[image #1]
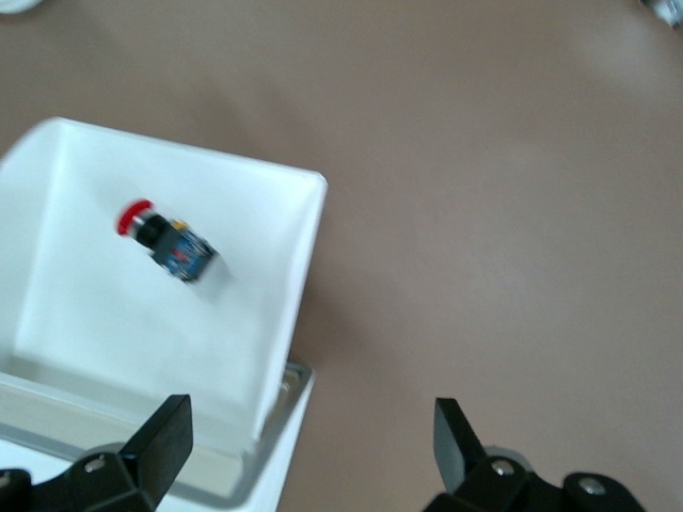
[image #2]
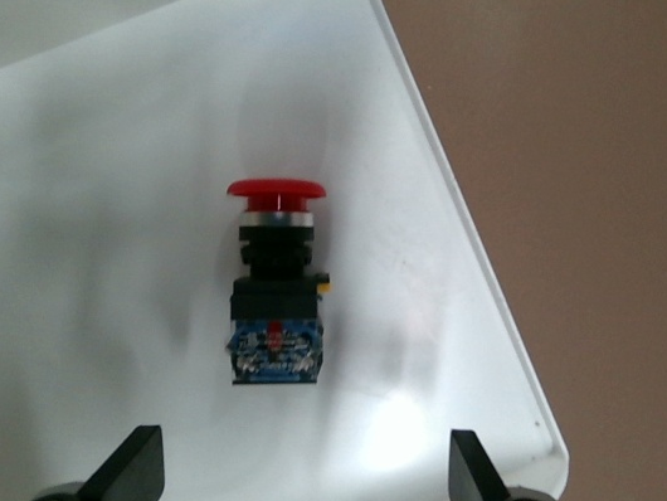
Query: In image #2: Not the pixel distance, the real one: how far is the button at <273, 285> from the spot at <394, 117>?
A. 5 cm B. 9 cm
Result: B
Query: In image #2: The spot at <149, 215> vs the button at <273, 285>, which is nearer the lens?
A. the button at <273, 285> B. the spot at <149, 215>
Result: A
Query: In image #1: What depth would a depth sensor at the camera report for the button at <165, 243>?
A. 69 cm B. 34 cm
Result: B
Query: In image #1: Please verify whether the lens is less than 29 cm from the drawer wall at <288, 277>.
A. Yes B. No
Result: B
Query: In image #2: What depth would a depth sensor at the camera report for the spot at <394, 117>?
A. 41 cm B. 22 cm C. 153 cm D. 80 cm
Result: B
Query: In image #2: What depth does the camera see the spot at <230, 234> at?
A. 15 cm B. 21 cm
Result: B
